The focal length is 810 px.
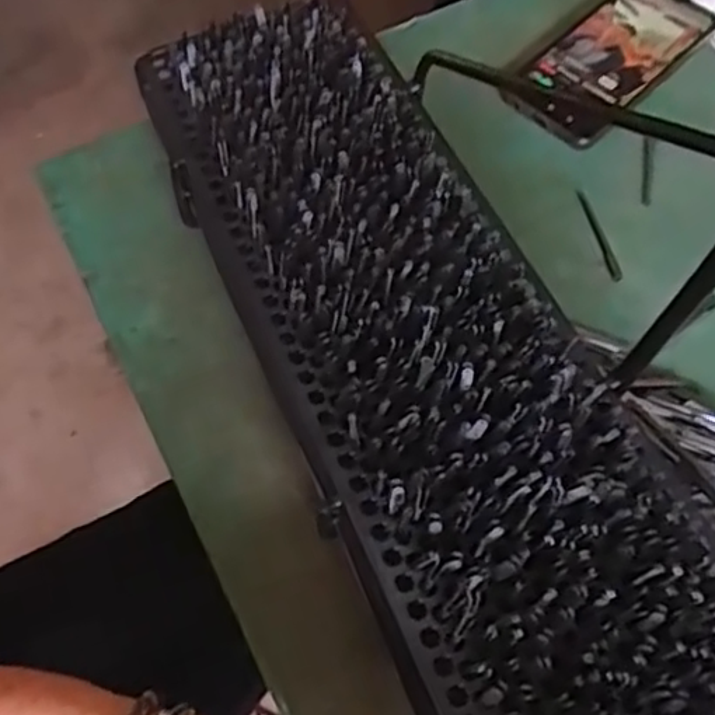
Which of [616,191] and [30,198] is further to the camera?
[30,198]

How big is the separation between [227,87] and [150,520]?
27.3 cm

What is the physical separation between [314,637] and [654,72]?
1.456 ft

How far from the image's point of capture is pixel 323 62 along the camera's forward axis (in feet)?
1.534

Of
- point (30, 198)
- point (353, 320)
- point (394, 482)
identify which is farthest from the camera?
point (30, 198)

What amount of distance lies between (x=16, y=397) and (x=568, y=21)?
864 mm

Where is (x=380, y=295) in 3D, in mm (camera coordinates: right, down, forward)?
(11, -31, 394)

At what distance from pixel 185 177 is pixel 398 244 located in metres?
0.136

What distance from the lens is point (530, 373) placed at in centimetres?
37.8

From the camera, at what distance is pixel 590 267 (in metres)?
0.509

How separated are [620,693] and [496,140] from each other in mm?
359

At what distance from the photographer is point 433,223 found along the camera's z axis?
415 mm

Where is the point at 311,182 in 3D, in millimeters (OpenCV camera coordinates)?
(-24, -93, 424)

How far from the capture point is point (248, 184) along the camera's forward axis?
428 millimetres

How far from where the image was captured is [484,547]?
0.344 m

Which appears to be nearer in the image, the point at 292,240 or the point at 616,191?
the point at 292,240

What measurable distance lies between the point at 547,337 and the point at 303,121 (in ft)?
0.583

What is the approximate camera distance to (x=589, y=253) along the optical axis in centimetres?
51.3

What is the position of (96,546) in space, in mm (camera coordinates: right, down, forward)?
(-165, 119, 504)

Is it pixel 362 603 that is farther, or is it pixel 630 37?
pixel 630 37

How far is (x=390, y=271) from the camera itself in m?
0.400

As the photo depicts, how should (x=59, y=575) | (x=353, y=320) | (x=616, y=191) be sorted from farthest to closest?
(x=616, y=191) → (x=59, y=575) → (x=353, y=320)

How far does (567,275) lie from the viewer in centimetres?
50.6
